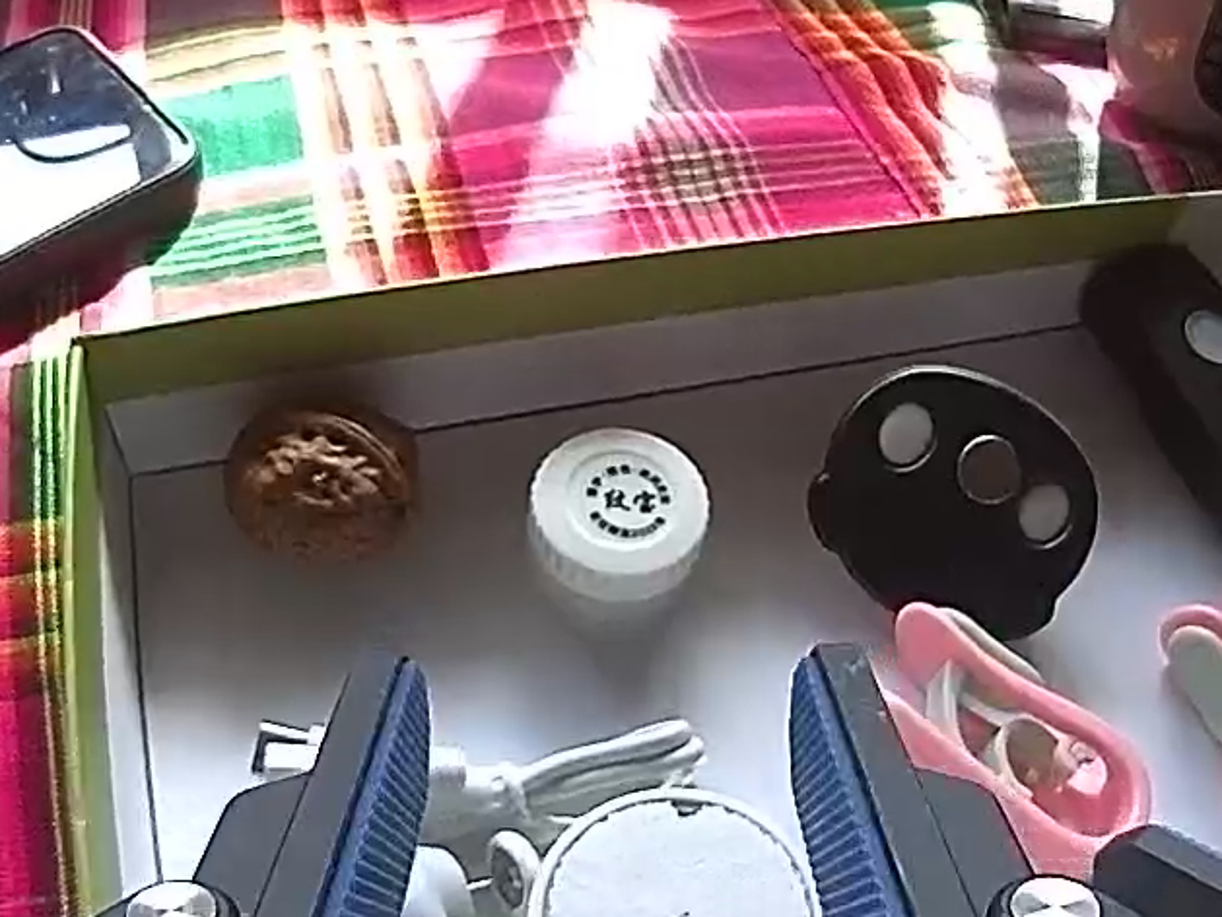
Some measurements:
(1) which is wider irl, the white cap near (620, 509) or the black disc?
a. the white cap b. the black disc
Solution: b
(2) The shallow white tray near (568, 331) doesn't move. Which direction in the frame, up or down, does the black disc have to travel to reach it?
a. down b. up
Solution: b
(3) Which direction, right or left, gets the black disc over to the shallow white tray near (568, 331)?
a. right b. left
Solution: b
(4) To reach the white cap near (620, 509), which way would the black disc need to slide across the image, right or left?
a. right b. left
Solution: b
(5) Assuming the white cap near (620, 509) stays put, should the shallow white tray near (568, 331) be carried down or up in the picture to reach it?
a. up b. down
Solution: b
